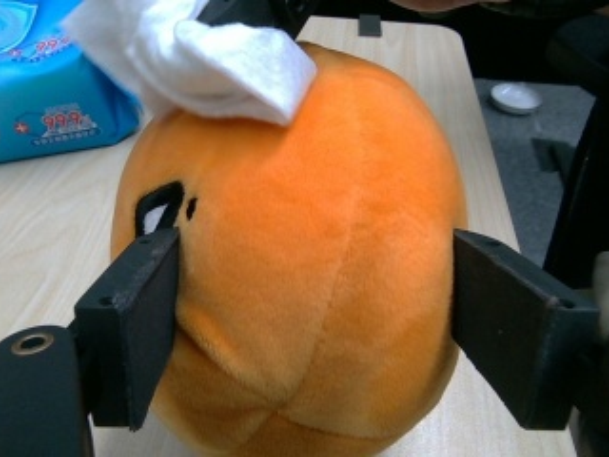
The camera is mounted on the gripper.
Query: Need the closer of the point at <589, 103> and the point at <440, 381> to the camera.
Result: point at <440, 381>
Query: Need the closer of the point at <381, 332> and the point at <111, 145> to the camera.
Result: point at <381, 332>
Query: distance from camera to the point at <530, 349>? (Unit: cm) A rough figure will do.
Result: 7
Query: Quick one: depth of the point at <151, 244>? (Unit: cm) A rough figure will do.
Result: 8
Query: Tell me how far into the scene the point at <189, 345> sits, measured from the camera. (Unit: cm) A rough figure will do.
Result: 8
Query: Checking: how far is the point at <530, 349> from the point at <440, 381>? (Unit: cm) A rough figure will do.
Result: 2
